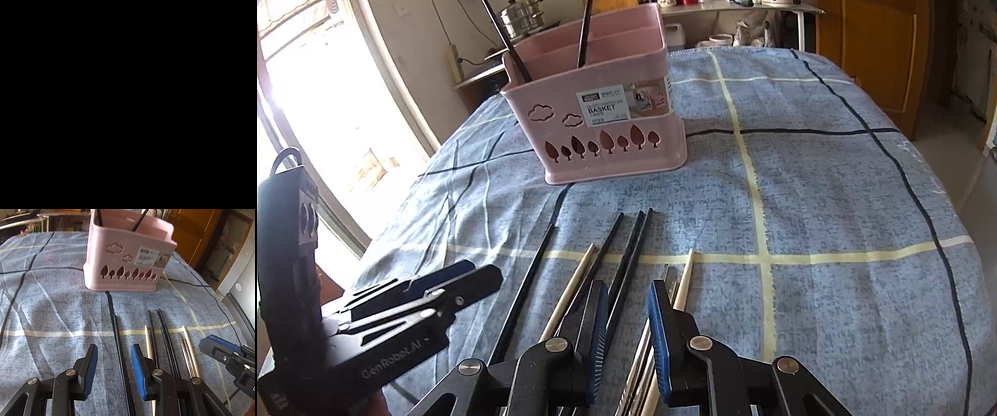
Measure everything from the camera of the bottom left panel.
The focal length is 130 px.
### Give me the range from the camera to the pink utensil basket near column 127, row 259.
Roughly 19.5 centimetres.

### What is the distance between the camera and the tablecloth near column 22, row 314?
Roughly 13.8 centimetres.

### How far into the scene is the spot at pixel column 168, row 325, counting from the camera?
Roughly 21.0 centimetres.

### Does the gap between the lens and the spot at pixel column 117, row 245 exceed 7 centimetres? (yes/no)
Yes.

